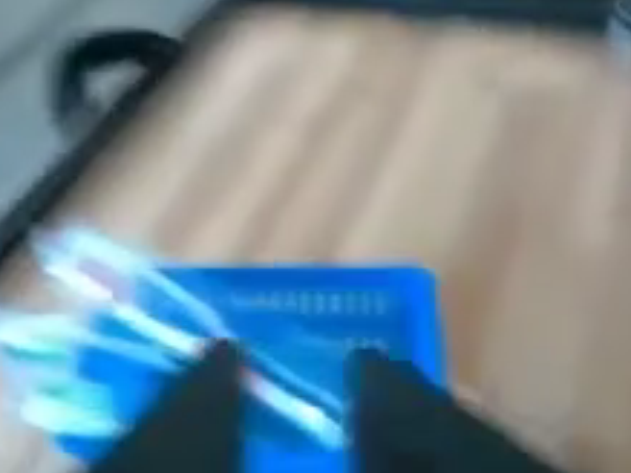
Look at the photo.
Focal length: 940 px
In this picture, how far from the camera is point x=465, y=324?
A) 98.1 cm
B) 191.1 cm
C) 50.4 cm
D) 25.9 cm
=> C
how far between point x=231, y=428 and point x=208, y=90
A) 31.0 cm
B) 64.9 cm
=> B
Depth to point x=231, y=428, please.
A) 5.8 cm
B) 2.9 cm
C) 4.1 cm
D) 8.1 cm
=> D
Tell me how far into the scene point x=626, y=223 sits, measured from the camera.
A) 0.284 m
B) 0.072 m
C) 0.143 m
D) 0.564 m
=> D
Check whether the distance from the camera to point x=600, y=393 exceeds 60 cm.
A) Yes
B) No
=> B
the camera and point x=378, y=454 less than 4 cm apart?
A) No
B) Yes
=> A
